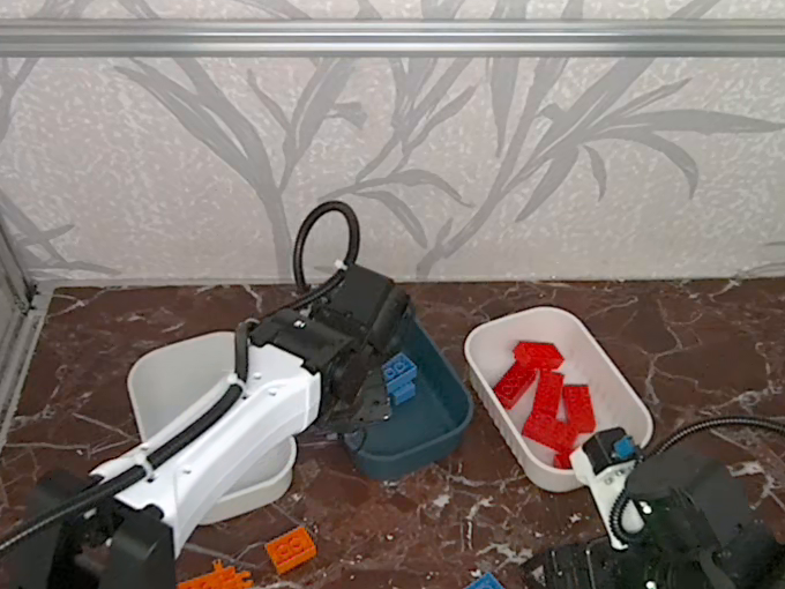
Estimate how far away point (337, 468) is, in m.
1.042
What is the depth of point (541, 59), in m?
1.010
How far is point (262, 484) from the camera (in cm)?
95.2
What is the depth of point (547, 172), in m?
1.137
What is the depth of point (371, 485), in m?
1.022
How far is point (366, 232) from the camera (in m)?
1.206
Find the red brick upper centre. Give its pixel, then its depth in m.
(528, 358), 1.096 m
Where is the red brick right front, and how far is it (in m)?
(515, 382), 1.087 m
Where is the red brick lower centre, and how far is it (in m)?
(544, 425), 1.057 m
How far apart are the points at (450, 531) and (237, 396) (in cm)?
46.5
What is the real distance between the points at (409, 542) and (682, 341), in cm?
49.0
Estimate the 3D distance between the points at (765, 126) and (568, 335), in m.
0.361
